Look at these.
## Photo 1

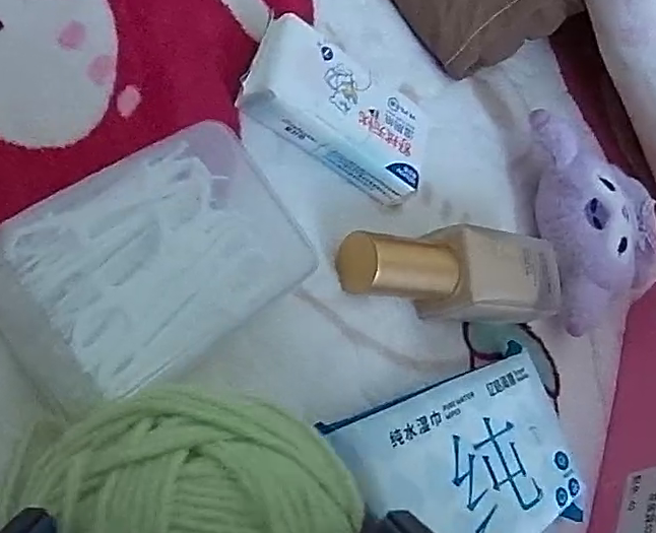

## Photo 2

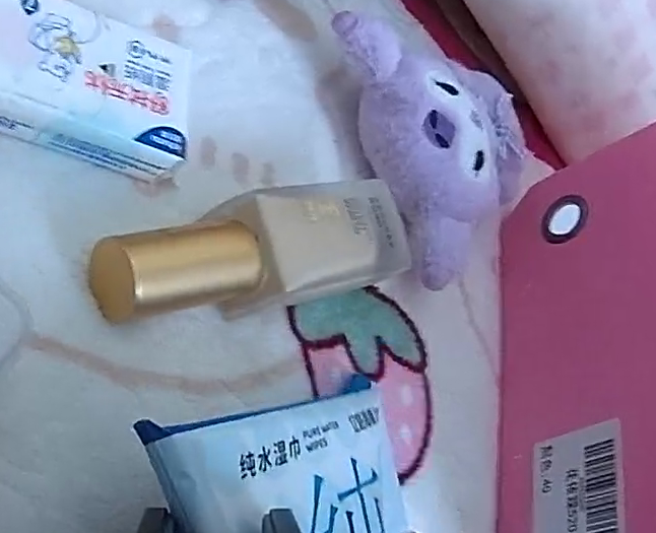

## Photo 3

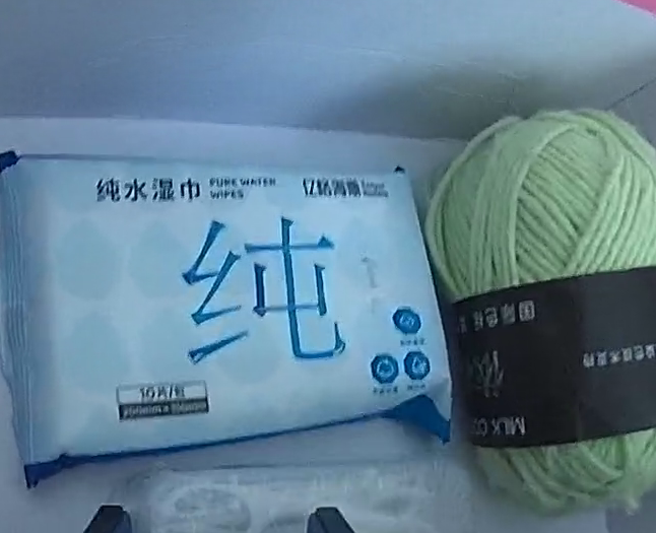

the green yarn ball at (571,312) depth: 7.5 inches
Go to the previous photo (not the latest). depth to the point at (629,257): 11.6 inches
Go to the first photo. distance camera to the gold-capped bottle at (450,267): 11.6 inches
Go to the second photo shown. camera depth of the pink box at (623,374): 10.6 inches
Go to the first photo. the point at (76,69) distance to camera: 9.1 inches
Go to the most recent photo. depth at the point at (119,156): 7.4 inches
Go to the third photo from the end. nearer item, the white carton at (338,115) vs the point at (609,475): the white carton at (338,115)
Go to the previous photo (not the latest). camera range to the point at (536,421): 11.5 inches
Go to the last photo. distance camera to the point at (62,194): 7.0 inches
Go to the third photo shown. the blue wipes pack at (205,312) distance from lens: 7.1 inches
